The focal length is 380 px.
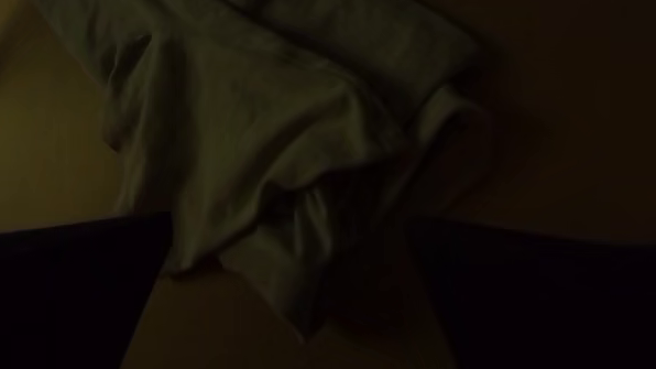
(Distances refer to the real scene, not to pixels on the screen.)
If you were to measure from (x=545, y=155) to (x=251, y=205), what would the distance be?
0.162 meters

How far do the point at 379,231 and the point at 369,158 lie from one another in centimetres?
5.8

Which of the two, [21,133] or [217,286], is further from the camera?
[21,133]

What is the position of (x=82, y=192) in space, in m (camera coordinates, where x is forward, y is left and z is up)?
(0.291, 0.220, -0.014)

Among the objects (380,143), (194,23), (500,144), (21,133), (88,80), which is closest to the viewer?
(380,143)

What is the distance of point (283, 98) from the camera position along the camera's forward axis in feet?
0.623

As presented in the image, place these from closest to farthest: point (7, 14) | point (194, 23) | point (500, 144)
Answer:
1. point (500, 144)
2. point (194, 23)
3. point (7, 14)

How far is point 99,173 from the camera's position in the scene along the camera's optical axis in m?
0.284

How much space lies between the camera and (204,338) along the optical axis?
0.244m

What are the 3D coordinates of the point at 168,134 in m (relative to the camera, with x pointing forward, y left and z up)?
(0.230, 0.104, 0.031)

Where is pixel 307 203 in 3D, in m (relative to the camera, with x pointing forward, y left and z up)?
(0.186, 0.010, -0.009)

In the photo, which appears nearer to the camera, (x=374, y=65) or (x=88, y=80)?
(x=374, y=65)

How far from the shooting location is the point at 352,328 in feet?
0.700

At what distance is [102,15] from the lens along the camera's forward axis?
28.2 cm

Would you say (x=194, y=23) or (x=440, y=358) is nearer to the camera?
(x=440, y=358)

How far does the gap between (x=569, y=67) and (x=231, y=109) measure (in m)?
0.200

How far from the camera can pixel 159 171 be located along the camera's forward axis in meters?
0.231

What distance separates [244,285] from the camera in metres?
0.236

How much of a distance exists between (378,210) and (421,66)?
0.257 feet

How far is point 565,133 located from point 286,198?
157 millimetres

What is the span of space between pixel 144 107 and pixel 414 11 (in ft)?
0.605

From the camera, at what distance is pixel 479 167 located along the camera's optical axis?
19.0cm

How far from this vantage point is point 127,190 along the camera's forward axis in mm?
235
